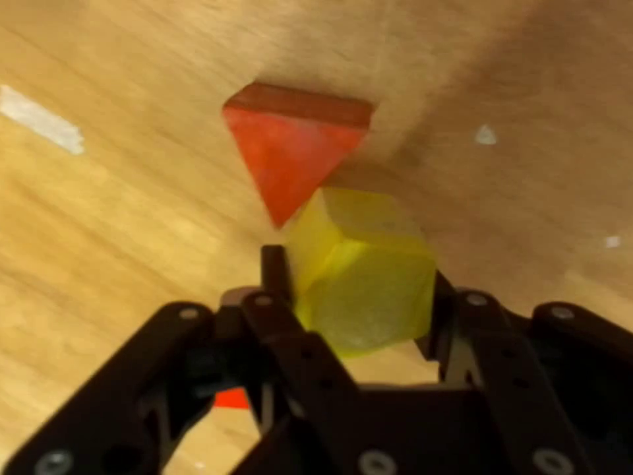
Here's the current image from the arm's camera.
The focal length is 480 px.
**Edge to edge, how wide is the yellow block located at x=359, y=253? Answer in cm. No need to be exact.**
4 cm

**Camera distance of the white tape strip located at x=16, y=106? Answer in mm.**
218 mm

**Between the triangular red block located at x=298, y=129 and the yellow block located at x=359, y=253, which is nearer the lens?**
the yellow block

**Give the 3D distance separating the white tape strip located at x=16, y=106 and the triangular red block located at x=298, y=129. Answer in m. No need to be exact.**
0.14 m

